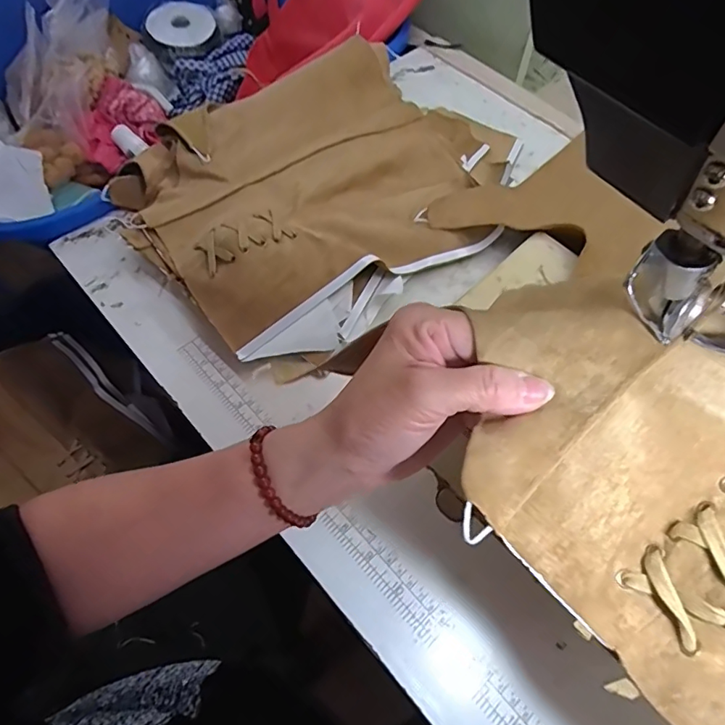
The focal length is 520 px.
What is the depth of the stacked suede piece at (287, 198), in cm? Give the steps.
Endpoints: (187, 293), (511, 137)
Real size ≈ 34.6 cm
Size in the image = √((511 - 187)² + (293 - 137)²) = 360 px
Distance from the camera = focal length · real size / size in the image = 520 · 34.6 / 360 = 50.0 cm
